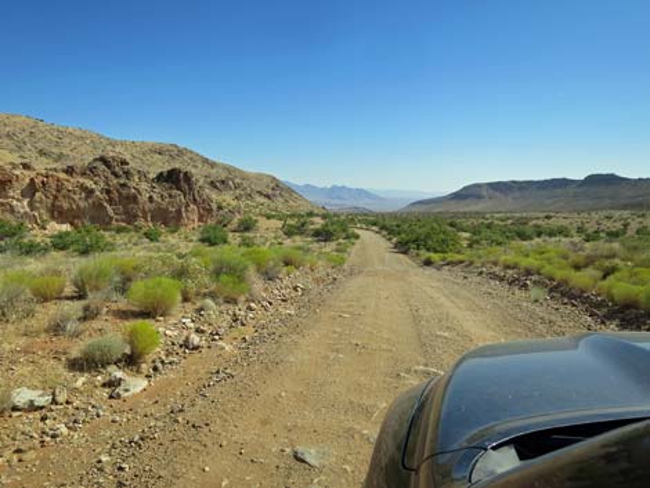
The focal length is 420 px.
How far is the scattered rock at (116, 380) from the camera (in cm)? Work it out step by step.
Opposite edges: (120, 370), (108, 387)
Actual span ≈ 29.4 cm
Span in the image = √((120 − 108)² + (387 − 370)²) = 21 px
Distance = focal length × actual span ÷ span in the image = 420 × 29.4 ÷ 21 = 588.0 cm
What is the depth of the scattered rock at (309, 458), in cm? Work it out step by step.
Opposite edges: (293, 450), (322, 462)
Actual span ≈ 31.8 cm
Span in the image = √((322 − 293)² + (462 − 450)²) = 31 px
Distance = focal length × actual span ÷ span in the image = 420 × 31.8 ÷ 31 = 430.8 cm
